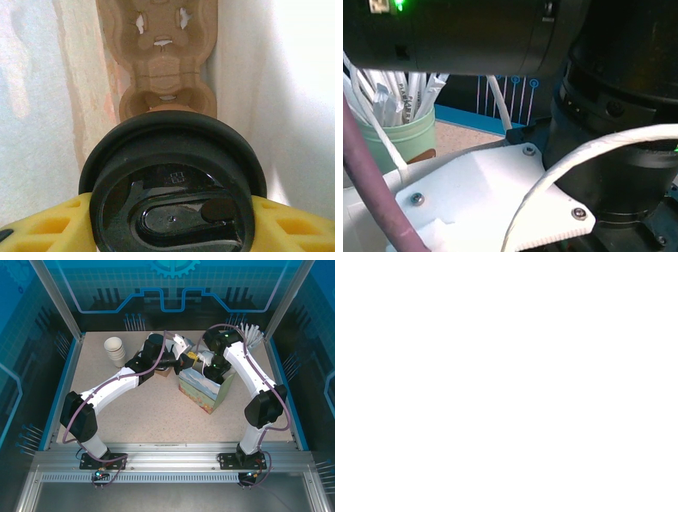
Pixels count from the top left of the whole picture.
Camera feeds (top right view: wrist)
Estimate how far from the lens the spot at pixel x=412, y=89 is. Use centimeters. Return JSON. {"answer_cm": 44.1}
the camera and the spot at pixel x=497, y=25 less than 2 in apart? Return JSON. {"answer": false}
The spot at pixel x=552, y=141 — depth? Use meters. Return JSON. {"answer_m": 0.138}
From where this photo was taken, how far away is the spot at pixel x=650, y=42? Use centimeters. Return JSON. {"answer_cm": 9.6}
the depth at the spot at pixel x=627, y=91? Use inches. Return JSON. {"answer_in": 4.2}
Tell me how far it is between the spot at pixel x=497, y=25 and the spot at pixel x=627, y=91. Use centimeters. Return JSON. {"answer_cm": 4.7}
